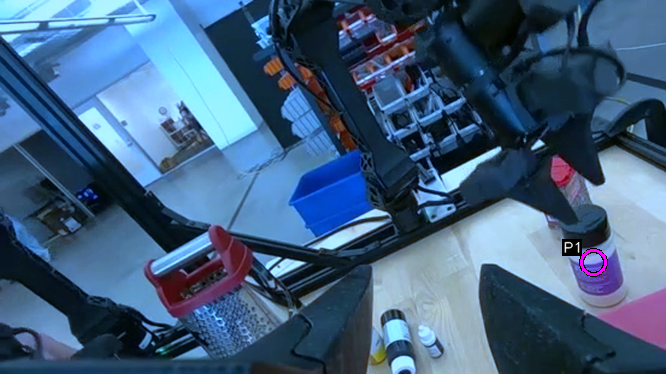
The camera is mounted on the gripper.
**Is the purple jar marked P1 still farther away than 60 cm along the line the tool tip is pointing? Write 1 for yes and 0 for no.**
0

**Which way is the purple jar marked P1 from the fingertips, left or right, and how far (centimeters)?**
Right 19.6 cm.

